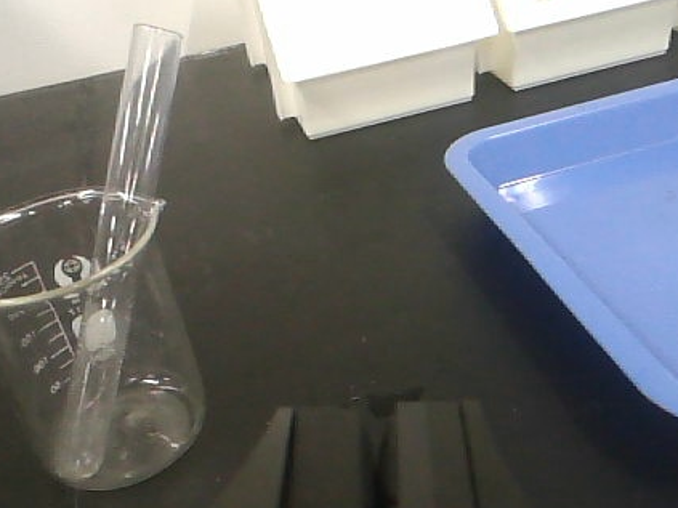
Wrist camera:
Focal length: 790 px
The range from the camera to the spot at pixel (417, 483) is 8.9 cm.
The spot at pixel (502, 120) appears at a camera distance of 54.9 cm.
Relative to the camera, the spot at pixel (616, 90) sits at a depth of 56.0 cm.
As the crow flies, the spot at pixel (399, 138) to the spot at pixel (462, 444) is 46.1 cm.
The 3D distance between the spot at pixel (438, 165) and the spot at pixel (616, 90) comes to 15.8 cm.
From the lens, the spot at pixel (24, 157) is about 61.8 cm away.
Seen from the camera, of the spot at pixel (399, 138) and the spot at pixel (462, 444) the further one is the spot at pixel (399, 138).
